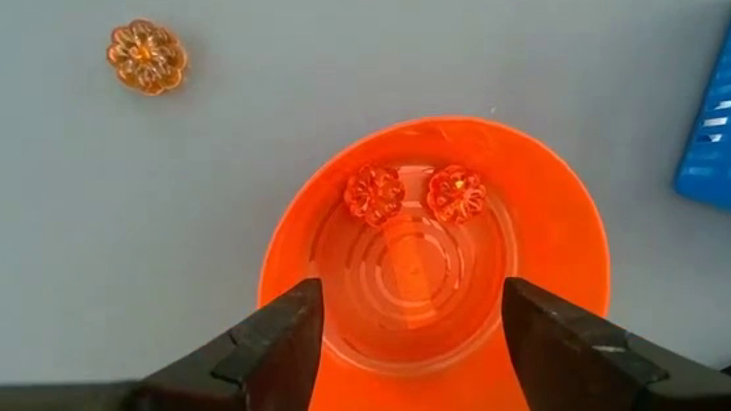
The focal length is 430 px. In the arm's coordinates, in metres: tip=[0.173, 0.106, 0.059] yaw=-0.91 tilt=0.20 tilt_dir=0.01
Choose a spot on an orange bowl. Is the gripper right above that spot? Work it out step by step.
Orange bowl: at (433, 280)
Spot straight below the gripper: (379, 242)
Error right in the picture ≈ 0.024 m
Error up in the picture ≈ -0.017 m
Picture right, in the arm's axes = (cos(yaw), sin(yaw)) = (cos(-0.91), sin(-0.91)) = (0.614, -0.790)
Picture up, in the arm's axes = (-sin(yaw), cos(yaw)) = (0.790, 0.614)
Move = error right × picture right + error up × picture up = 0.024 × (0.614, -0.790) + (-0.017) × (0.790, 0.614) = (0.001, -0.029) m
New position = tip + move = (0.173, 0.106) + (0.001, -0.029) = (0.174, 0.077) m
Distance to move = √(0.001² + (-0.029)²) = 0.029 m
Lined up (within 0.02 m)? 0.029 ≥ 0.02, so no
